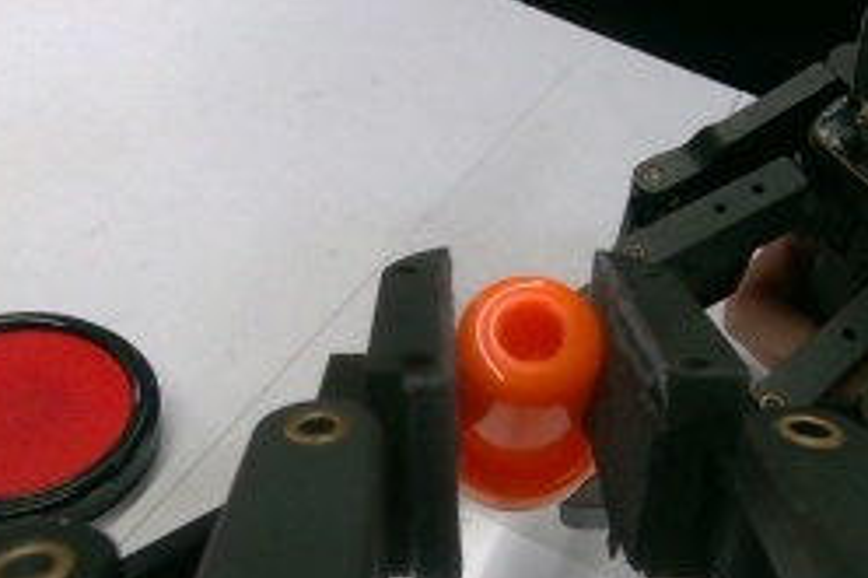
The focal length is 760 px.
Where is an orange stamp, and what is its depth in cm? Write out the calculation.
Location: (530, 390)
Edge pixels: (530, 278), (530, 506)
Size in the image = 506 - 278 = 228 px
Physical size ≈ 3.2 cm
Distance from the camera = focal length × physical size / size in the image = 760 × 3.2 / 228 = 10.7 cm
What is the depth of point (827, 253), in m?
0.183
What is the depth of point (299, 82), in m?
0.354
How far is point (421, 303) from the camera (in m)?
0.096
